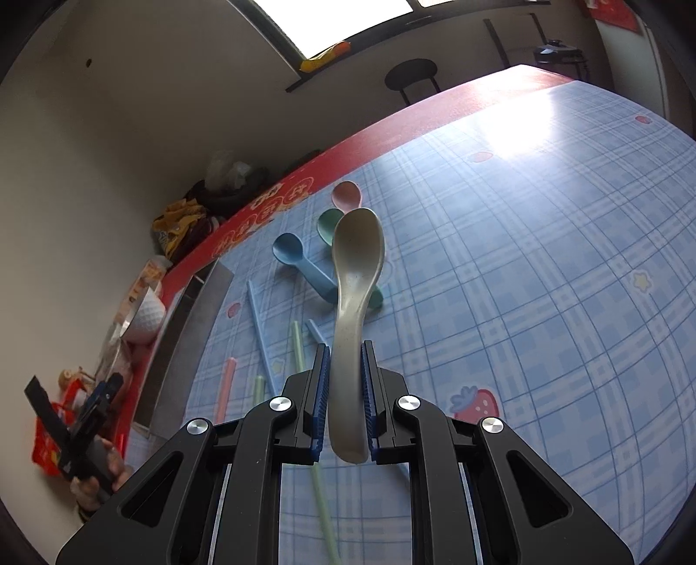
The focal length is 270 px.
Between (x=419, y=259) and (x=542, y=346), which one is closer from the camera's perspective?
(x=542, y=346)

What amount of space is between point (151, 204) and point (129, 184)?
0.164 meters

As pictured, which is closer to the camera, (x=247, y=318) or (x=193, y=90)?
(x=247, y=318)

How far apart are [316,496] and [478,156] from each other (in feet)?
1.099

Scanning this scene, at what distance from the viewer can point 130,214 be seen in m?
0.878

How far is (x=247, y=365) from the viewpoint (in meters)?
0.247

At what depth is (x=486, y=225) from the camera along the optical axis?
0.183 meters

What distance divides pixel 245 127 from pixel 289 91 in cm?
27.3

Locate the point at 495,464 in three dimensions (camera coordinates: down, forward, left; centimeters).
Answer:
(4.4, 4.9, -3.8)

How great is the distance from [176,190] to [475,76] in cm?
162.4

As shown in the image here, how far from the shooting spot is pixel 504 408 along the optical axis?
109mm

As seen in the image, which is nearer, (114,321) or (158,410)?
(158,410)

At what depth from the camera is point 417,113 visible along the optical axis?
16.17 inches

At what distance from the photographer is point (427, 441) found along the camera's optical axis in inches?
2.41

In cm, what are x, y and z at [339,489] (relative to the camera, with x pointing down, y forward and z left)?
(11.9, 12.7, 0.2)

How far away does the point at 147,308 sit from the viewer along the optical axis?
47.6 centimetres

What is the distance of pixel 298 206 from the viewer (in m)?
0.420

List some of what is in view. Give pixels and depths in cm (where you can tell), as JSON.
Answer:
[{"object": "pink spoon", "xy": [346, 193], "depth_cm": 31.0}, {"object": "green spoon", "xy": [328, 223]}, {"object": "beige spoon", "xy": [353, 278], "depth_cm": 14.7}, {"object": "blue spoon", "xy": [289, 250], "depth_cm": 31.2}]
